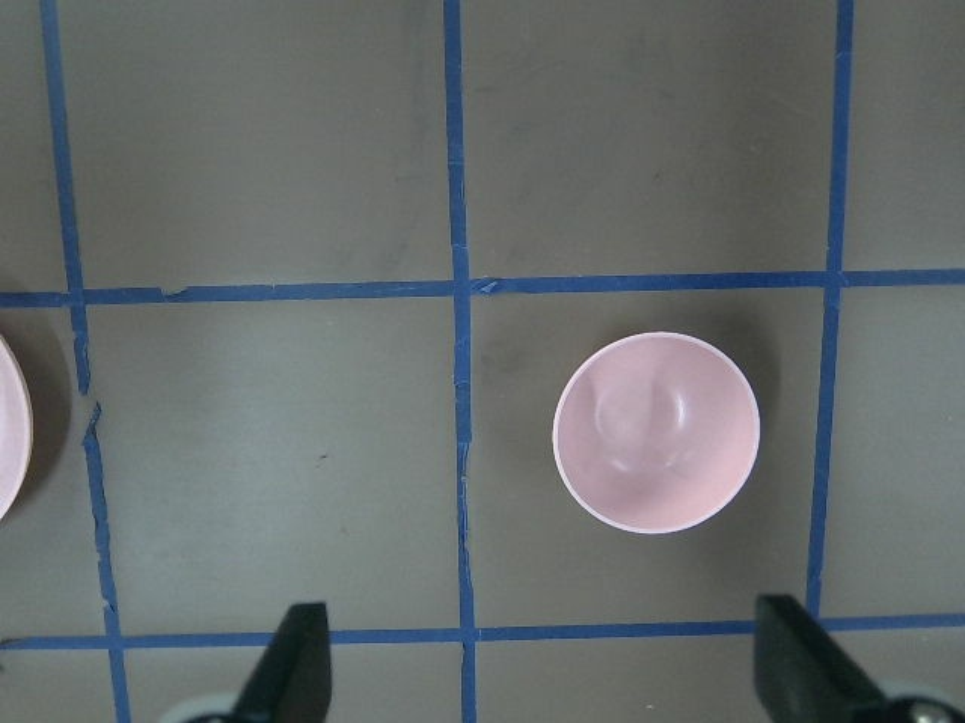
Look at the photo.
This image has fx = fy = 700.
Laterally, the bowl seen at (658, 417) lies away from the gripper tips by 96 millimeters right.
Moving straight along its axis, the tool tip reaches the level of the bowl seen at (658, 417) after 289 millimeters.
